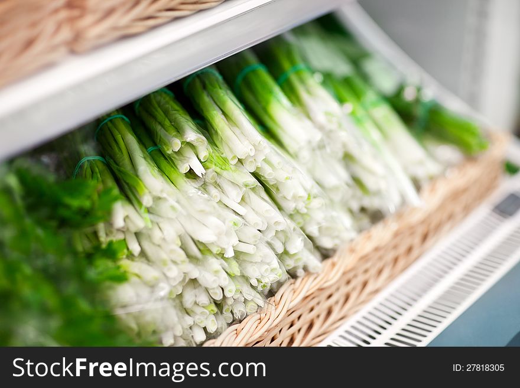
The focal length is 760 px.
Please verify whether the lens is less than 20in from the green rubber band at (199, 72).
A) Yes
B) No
B
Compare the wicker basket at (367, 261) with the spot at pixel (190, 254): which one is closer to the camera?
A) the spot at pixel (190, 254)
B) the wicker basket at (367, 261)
A
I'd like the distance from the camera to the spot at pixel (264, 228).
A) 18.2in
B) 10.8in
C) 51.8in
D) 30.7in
D
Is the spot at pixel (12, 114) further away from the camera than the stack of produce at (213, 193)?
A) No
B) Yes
A
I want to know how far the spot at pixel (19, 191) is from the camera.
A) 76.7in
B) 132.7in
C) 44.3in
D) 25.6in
D
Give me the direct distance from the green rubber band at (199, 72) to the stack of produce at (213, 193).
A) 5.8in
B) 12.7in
A
